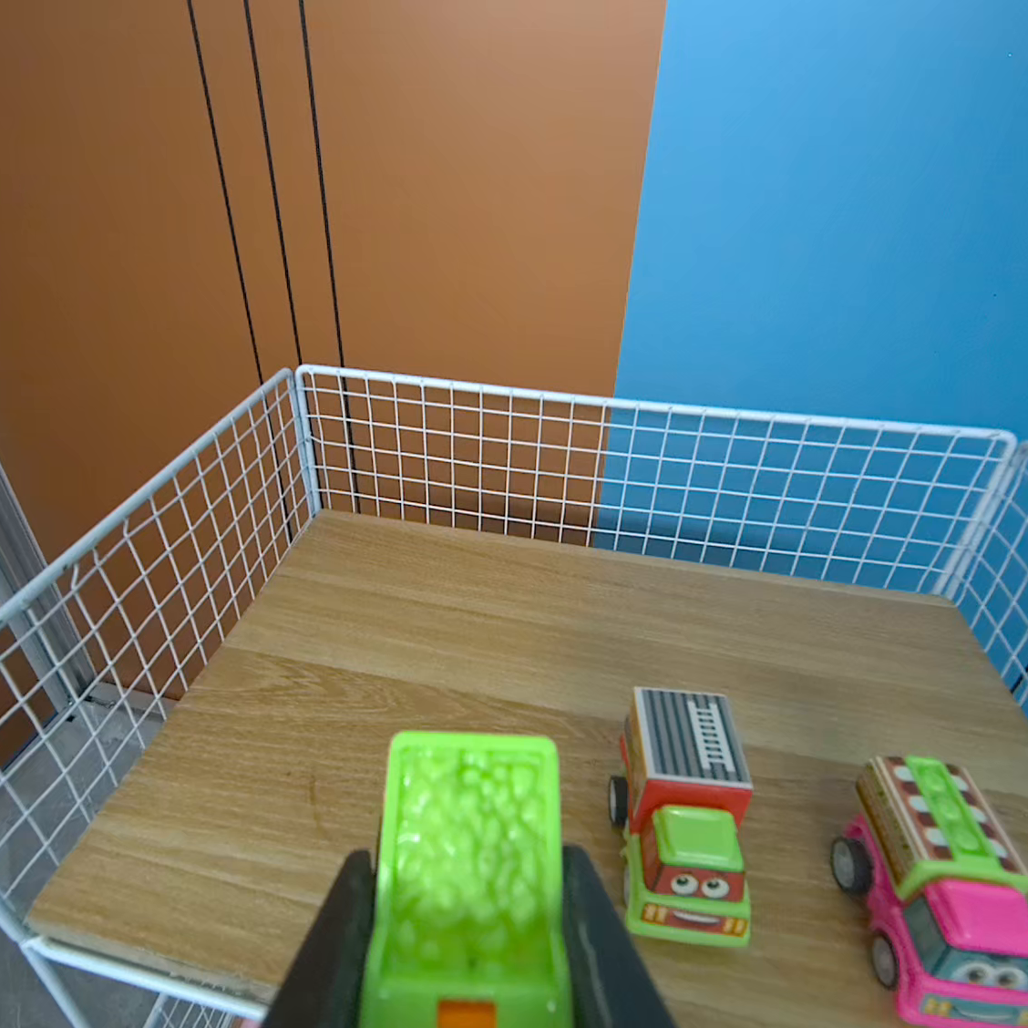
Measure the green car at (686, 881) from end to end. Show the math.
Physical span ≈ 3.1 cm
Endpoints: (686, 806), (686, 941)
Span in the image = 941 − 806 = 135 px
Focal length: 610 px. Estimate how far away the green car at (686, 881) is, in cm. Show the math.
Distance from the camera = focal length × physical span ÷ span in the image = 610 × 3.1 ÷ 135 = 14.0 cm
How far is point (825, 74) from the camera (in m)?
0.307
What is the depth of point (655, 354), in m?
0.399
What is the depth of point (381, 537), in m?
0.290
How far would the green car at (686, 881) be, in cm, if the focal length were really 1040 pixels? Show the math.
Distance from the camera = focal length × physical span ÷ span in the image = 1040 × 3.1 ÷ 135 = 23.9 cm
